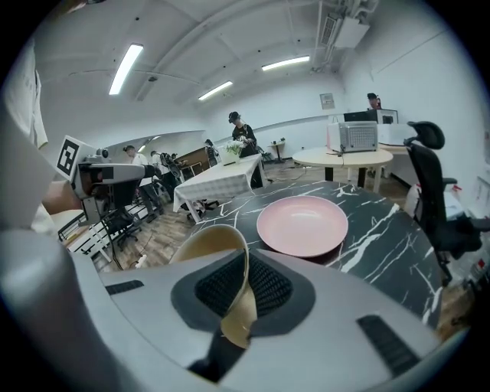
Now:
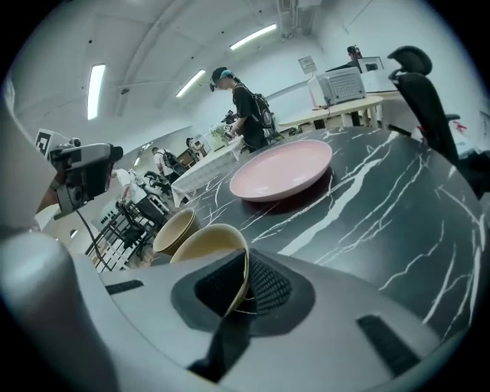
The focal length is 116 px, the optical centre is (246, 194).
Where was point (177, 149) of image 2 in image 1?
[182, 149]
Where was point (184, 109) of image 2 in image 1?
[202, 113]
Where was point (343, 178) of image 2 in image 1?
[350, 246]
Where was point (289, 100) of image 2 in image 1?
[302, 131]
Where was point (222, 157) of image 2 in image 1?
[234, 177]
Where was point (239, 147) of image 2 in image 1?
[251, 170]
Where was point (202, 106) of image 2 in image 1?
[219, 115]
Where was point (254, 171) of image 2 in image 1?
[275, 214]
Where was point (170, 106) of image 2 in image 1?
[189, 106]
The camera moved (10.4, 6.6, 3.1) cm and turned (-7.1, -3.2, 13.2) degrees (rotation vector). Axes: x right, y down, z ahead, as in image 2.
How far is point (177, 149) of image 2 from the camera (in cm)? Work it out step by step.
In image 1: (182, 149)
Lens distortion: too large to triangulate
Estimated depth ≈ 474.2 cm
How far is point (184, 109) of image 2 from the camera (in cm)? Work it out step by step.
In image 1: (202, 113)
Lens distortion: too large to triangulate
Estimated depth ≈ 414.2 cm
